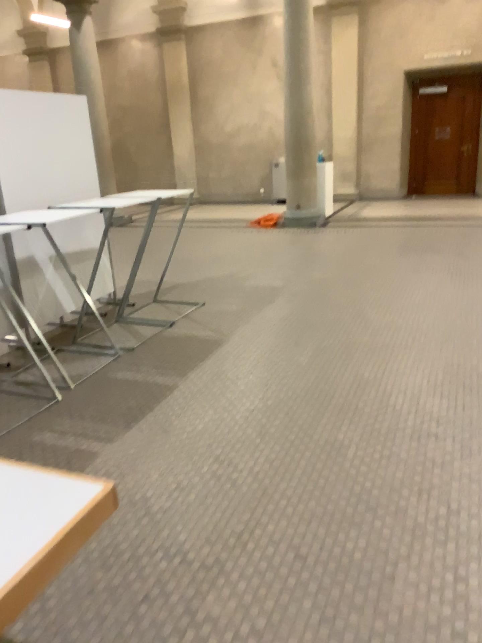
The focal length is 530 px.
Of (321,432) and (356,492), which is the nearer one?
(356,492)

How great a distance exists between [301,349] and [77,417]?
1.68 meters

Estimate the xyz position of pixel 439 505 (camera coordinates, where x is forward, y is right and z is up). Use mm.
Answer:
(2186, 824, -787)

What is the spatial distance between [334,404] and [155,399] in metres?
1.09

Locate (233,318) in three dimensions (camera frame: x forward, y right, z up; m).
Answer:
(4.62, -0.06, -0.04)

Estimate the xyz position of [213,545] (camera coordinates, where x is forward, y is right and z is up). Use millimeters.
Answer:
(2053, -103, -895)

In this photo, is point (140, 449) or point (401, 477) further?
point (140, 449)

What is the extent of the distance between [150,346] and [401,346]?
189 cm

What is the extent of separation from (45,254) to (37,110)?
1.13 metres

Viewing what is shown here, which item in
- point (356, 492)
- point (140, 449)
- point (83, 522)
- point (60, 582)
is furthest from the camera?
point (140, 449)

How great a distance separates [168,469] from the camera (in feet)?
8.32

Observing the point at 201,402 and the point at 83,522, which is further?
the point at 201,402

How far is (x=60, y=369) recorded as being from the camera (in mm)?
3543

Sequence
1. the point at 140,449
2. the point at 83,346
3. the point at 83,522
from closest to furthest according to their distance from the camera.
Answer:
the point at 83,522
the point at 140,449
the point at 83,346

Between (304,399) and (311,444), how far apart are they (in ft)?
1.65

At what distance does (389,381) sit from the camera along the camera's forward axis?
334 centimetres

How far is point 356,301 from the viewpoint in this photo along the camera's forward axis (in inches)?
187

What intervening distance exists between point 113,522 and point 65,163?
3.30m

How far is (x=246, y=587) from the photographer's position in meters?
1.84

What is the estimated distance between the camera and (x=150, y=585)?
6.14 ft

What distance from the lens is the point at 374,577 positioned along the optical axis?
186 centimetres

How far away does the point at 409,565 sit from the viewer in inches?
75.0

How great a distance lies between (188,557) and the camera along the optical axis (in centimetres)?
199
